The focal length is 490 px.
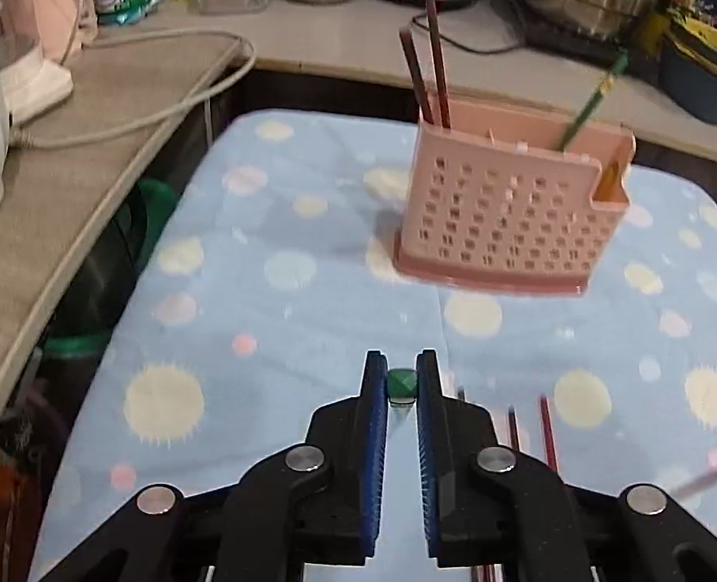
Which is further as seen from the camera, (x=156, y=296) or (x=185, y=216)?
(x=185, y=216)

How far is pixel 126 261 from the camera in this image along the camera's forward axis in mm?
644

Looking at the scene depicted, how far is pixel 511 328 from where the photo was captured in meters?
0.395

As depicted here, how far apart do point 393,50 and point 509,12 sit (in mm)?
423

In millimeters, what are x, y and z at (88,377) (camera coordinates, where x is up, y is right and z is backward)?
(-115, -336, -533)

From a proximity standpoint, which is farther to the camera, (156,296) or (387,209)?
(387,209)

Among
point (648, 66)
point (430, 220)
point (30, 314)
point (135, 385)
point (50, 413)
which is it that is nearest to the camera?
point (30, 314)

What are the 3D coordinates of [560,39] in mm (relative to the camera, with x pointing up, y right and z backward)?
(443, 355, -723)

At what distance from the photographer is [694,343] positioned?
0.391 meters

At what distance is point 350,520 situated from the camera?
0.228 ft

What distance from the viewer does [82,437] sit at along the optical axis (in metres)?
0.302

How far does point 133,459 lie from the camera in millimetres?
298

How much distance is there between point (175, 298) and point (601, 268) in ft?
1.330

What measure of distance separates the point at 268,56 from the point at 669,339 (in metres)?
0.611

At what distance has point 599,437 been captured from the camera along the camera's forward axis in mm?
332

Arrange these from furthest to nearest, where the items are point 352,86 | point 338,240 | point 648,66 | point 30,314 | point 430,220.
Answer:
1. point 648,66
2. point 352,86
3. point 338,240
4. point 430,220
5. point 30,314

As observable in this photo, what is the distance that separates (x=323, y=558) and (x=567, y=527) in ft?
0.123

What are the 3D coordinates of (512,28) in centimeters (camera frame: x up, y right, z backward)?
(51.3, 29.8, -81.7)

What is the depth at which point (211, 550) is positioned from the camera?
67mm

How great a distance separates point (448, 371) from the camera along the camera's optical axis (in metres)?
0.367

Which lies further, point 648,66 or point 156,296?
point 648,66

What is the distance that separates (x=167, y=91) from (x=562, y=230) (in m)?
0.435

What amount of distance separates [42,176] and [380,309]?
0.336 meters
